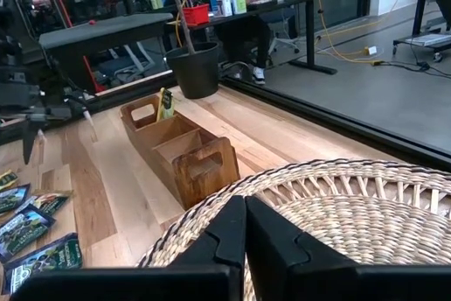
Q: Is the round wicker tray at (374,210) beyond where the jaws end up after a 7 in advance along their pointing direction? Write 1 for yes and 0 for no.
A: 0
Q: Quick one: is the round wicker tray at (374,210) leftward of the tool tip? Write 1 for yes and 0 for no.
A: 0
